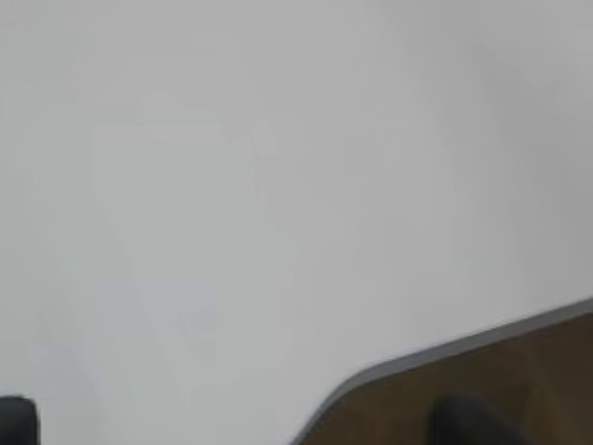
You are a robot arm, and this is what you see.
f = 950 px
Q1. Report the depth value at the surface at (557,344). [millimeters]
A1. 1166 mm

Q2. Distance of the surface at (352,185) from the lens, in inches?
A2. 16.4 in

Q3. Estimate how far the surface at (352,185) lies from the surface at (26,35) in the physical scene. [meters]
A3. 0.170 m

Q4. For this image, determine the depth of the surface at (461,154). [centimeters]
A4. 43.1 cm

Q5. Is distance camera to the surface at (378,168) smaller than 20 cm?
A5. Nope

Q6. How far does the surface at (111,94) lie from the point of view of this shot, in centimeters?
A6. 43.0 cm

